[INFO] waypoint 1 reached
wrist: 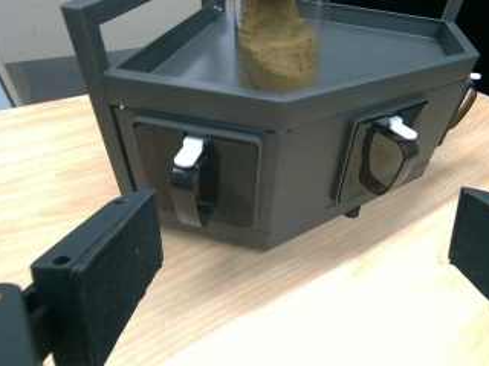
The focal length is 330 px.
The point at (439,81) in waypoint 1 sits 25.8 cm from the camera.
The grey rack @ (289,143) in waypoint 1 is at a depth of 21.3 cm.
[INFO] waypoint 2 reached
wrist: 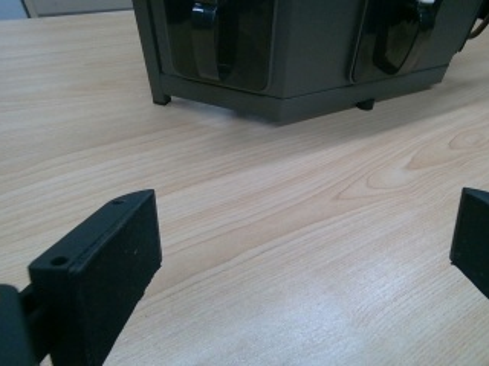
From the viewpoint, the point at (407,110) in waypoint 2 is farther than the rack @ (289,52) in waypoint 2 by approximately 9.1 cm.
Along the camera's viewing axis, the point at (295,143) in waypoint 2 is 29.2 cm out.
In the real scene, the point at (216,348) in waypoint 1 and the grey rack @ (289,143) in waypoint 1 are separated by 14.3 cm, point to point.
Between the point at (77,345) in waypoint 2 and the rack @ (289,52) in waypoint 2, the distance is 24.3 cm.
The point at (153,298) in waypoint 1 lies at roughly 24.9 cm from the camera.
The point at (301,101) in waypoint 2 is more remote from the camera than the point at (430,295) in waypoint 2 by 11.6 cm.
